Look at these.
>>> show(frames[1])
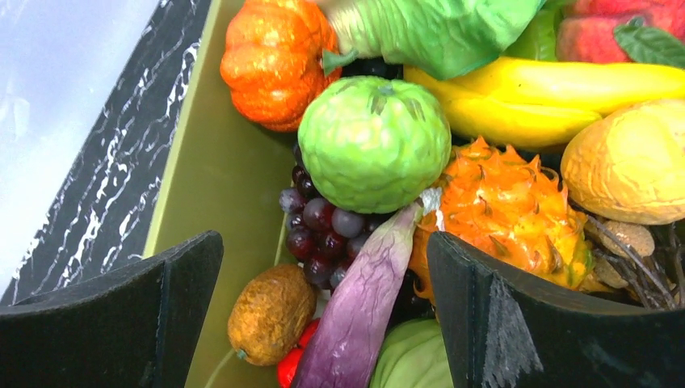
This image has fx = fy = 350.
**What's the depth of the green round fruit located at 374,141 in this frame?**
147 millimetres, roughly.

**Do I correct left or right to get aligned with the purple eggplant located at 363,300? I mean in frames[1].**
Right, as far as I can tell.

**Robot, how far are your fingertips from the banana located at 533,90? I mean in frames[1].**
Roughly 141 millimetres.

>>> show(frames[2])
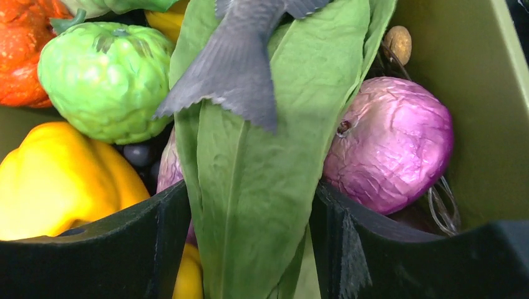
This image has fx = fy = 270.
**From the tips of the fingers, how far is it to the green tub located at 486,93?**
Estimated at 117 millimetres.

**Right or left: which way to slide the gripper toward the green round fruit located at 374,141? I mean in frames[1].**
Looks like right.

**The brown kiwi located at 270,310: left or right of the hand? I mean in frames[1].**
I'm going with left.

